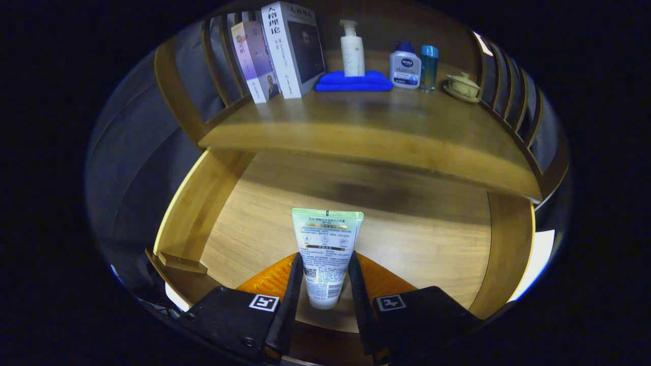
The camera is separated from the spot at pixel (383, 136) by 157mm.
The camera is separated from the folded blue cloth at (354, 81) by 231mm.
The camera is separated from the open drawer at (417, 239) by 200mm.
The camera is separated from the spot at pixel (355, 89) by 237mm.
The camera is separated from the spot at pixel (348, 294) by 173mm.
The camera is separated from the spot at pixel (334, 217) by 103mm.
